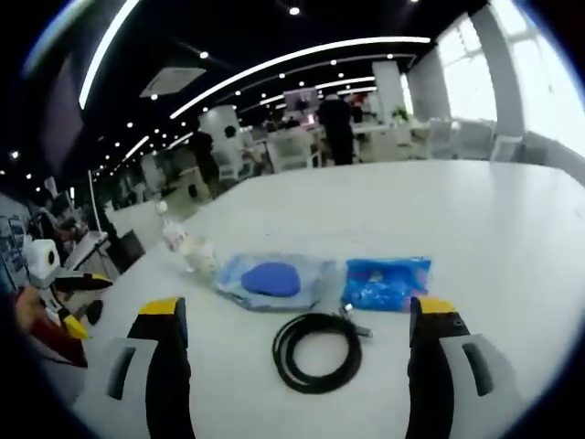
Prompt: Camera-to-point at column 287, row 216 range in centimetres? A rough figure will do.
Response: 56 cm.

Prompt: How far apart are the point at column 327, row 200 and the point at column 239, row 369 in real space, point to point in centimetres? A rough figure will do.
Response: 51 cm.

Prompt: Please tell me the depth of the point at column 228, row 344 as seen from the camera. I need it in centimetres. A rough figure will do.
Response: 22 cm.

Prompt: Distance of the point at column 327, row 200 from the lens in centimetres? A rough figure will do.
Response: 59 cm.

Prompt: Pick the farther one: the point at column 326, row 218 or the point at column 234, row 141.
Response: The point at column 234, row 141.

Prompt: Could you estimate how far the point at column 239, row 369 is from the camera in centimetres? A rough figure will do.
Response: 18 cm.

